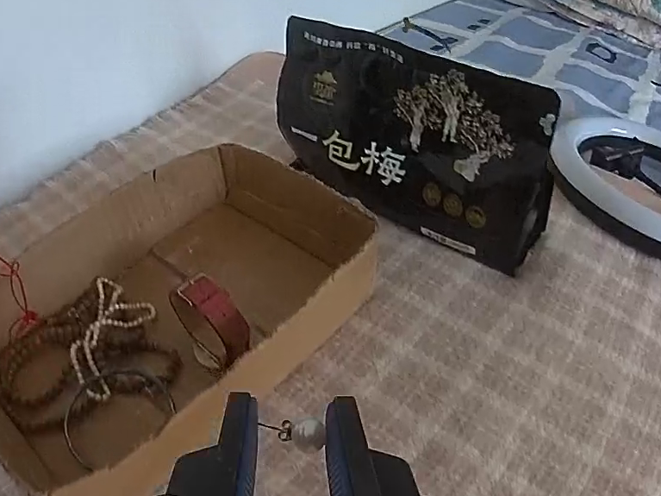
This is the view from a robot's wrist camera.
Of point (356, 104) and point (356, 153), point (356, 104) is higher.
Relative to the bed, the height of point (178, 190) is 3.7 cm.
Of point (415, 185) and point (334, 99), point (415, 185) is lower.
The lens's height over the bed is 27.5 cm.
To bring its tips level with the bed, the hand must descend 15.8 cm.
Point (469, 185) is 5.8 cm above the bed.
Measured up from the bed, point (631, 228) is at 1.5 cm.
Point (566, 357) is 0.0 cm above the bed.
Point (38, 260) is 5.1 cm above the bed.
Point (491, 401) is 0.0 cm above the bed.
